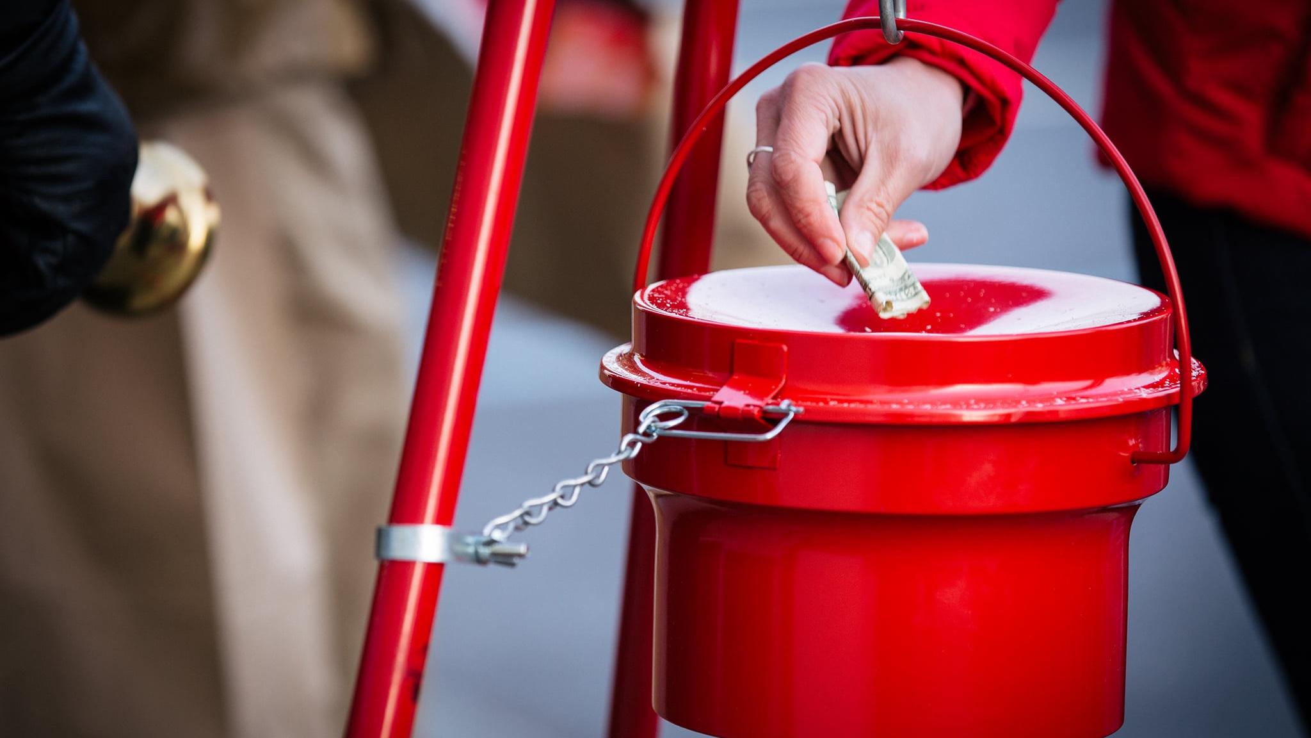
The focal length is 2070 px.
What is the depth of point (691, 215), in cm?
112.6
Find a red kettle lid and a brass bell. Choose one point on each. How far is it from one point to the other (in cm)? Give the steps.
Red kettle lid: at (911, 353), depth: about 86.9 cm
Brass bell: at (159, 235), depth: about 114.5 cm
Offset in the image plane: about 38.8 cm
Depth offset = 114.5 - 86.9 = 27.6 cm
Straight-line distance = sqrt(offset in the image plane^2 + depth offset^2) = sqrt(38.8^2 + 27.6^2) = 47.6 cm
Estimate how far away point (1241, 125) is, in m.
1.173
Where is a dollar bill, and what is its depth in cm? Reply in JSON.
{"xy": [884, 273], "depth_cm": 95.1}
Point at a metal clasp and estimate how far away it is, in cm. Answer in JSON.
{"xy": [689, 405], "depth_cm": 87.3}
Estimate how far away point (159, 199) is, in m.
1.145
